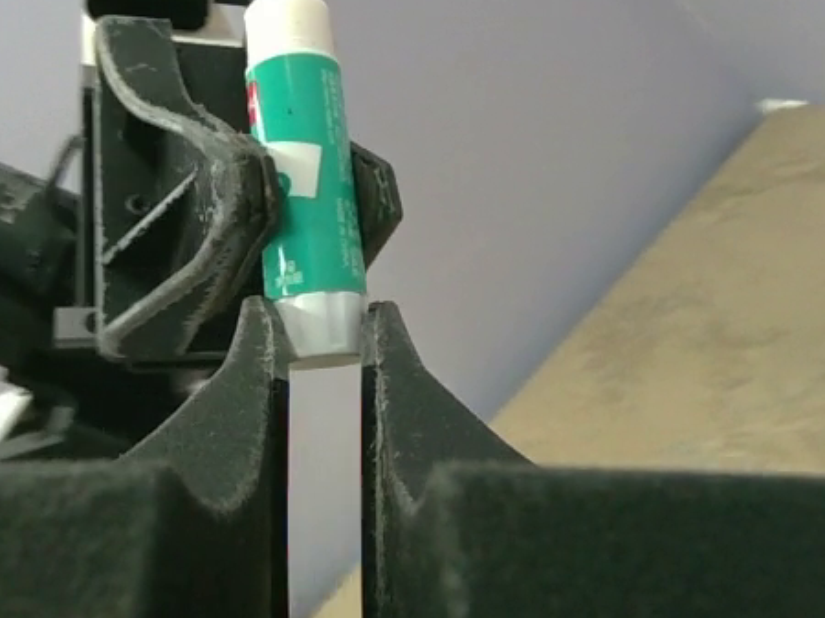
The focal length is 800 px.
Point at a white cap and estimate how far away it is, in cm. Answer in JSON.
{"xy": [286, 19], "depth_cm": 15.3}
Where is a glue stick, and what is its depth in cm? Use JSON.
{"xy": [314, 263], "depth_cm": 13.9}
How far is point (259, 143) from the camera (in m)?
0.149
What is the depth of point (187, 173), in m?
0.179
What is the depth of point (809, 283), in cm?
58.8
